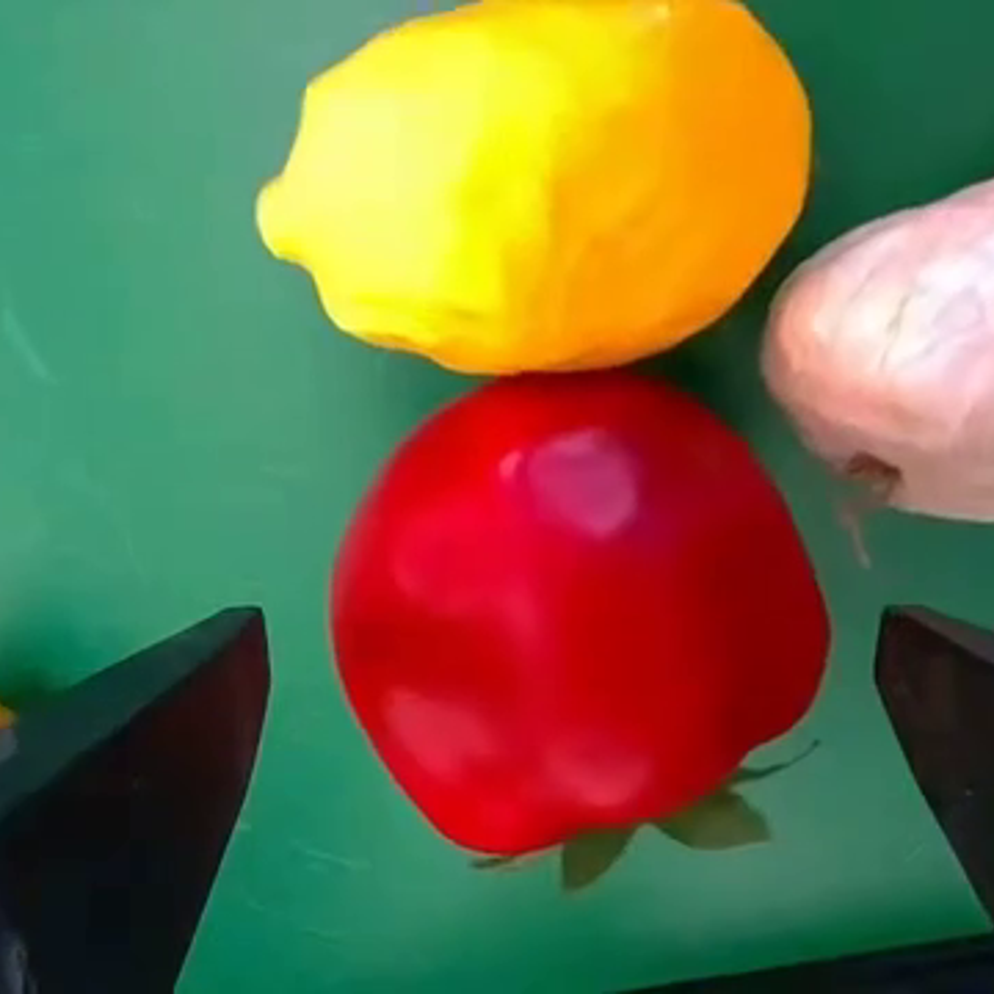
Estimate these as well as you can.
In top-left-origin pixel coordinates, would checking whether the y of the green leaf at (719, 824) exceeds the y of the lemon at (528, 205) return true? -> yes
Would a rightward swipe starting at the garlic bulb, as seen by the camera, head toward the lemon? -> no
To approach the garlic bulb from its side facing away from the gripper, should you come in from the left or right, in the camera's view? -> right
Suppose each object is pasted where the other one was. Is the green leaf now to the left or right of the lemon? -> left
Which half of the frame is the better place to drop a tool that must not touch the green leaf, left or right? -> left
